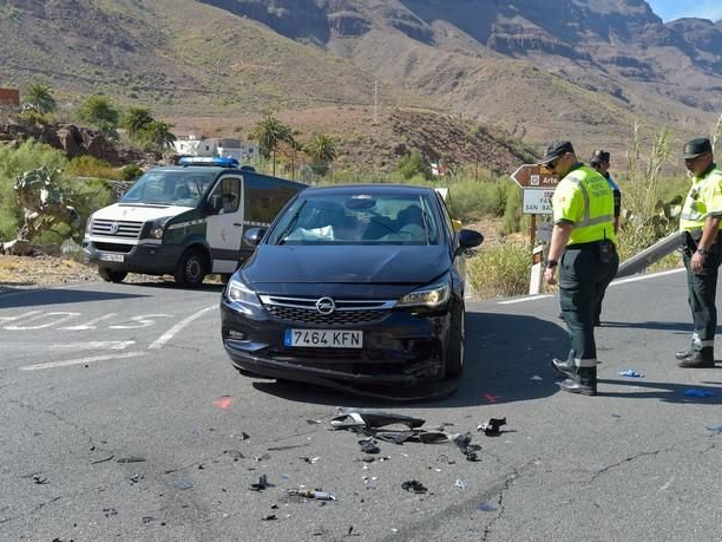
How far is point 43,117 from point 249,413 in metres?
54.4

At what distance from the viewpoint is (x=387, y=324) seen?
19.9 ft

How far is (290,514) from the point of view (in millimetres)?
4256

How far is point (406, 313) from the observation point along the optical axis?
618 cm

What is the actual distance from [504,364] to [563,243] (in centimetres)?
159

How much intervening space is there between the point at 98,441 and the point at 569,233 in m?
3.50

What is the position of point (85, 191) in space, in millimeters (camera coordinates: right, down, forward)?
(-6500, -1865, 20989)

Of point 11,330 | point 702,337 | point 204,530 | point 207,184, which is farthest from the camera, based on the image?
point 207,184

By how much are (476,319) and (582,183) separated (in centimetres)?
376

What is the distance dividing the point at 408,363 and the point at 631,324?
4.61m

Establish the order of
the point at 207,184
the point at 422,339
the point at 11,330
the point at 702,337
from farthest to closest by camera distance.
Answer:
1. the point at 207,184
2. the point at 11,330
3. the point at 702,337
4. the point at 422,339

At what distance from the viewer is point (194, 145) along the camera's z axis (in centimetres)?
6002

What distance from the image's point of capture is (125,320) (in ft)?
33.4

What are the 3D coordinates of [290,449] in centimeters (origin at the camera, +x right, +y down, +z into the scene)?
(-41, 105, 524)

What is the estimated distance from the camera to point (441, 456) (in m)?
5.13

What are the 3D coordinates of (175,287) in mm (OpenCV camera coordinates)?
(-3195, 284, 15307)

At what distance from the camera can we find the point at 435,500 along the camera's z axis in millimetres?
4448

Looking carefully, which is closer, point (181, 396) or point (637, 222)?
point (181, 396)

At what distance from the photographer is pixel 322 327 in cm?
610

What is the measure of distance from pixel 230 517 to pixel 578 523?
64.3 inches

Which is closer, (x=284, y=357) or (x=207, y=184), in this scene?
(x=284, y=357)

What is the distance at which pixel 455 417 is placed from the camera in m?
5.95

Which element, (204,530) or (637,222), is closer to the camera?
(204,530)
